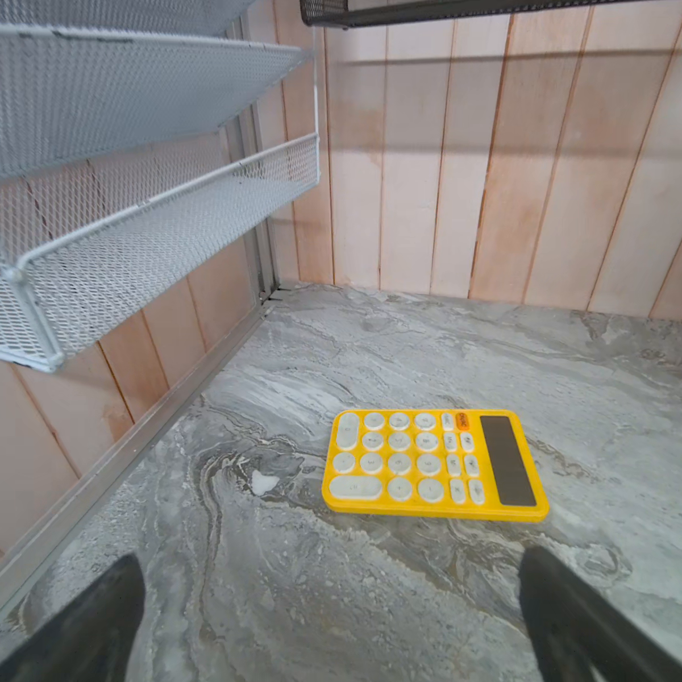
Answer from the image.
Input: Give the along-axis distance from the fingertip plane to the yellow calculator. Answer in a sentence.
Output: The axial distance from the jaws to the yellow calculator is 13.8 cm.
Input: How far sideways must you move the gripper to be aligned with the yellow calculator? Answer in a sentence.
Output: The lateral offset of the yellow calculator from the gripper fingertips is 5.4 cm to the right.
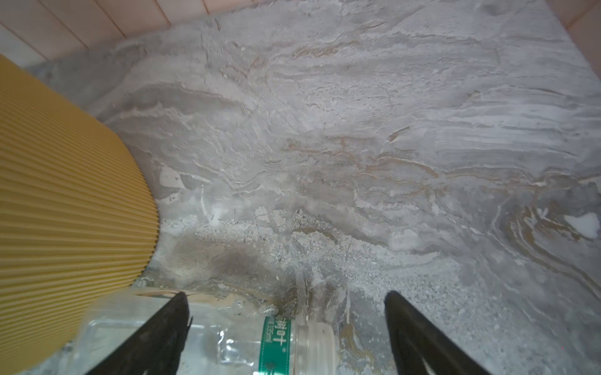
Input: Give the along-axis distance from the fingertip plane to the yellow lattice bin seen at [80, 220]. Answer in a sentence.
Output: The axial distance from the jaws to the yellow lattice bin is 5.0 cm.
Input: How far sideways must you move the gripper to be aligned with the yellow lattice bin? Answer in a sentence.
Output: The lateral offset of the yellow lattice bin from the gripper fingertips is 13.9 cm to the left.
